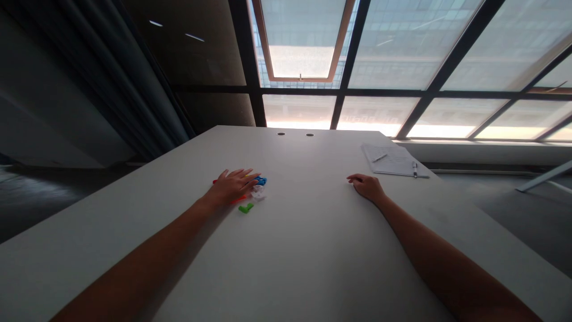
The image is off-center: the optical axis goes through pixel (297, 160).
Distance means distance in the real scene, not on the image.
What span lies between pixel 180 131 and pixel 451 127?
124.77 inches

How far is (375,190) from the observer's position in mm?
423

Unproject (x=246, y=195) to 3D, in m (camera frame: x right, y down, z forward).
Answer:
(-0.161, 0.145, 0.442)

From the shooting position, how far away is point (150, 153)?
1790mm

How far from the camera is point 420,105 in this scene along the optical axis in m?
1.407

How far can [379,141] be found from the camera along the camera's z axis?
33.86 inches

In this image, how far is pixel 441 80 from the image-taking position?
121.7 cm

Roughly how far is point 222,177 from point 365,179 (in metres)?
0.459

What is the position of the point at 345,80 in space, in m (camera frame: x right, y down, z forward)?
(0.422, -0.943, 1.226)

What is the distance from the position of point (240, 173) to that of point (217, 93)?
1.465 meters

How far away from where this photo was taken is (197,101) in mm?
1446

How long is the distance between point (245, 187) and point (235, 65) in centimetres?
144.7

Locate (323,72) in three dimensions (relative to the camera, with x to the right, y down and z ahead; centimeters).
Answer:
(28.6, -128.3, 153.1)

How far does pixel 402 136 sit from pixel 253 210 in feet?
6.627

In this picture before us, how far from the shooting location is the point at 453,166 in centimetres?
191.4

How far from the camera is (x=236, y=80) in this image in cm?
125.5

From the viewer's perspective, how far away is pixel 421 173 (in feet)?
1.883

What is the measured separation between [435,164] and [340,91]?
74.15 inches
